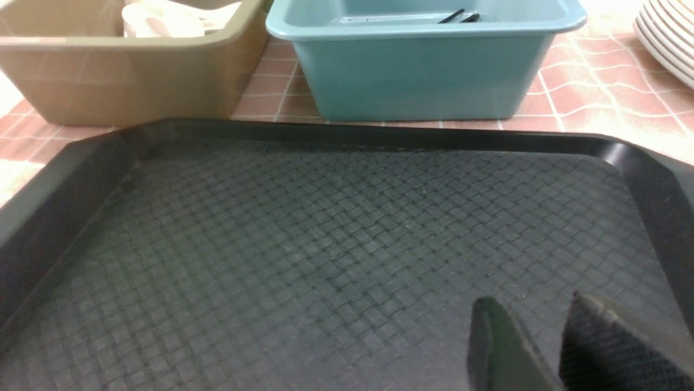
How far away from the viewer does the spot at x=82, y=23 sit?
Answer: It's about 0.520m away.
Locate a black rectangular plastic tray with one point. If it isn't there, say "absent".
Answer: x=347, y=260
Work out how far the spot at x=434, y=241 is from the spot at x=204, y=110.
Answer: I'd say 0.232m.
